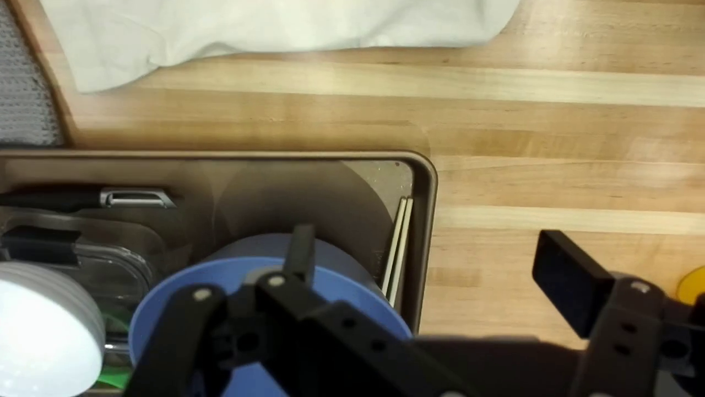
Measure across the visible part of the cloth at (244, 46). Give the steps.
Actual size ≈ 31.2 cm
Endpoints: (61, 46), (466, 46)
Size in pixels = 466 − 61 = 405 px
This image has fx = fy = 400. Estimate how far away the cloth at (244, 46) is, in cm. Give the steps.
Depth = focal length × actual size ÷ size in pixels = 400 × 31.2 ÷ 405 = 30.8 cm
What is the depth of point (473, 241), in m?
0.419
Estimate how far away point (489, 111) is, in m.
0.349
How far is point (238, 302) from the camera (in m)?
0.111
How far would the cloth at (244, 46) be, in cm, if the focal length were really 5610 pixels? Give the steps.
Depth = focal length × actual size ÷ size in pixels = 5610 × 31.2 ÷ 405 = 432.2 cm
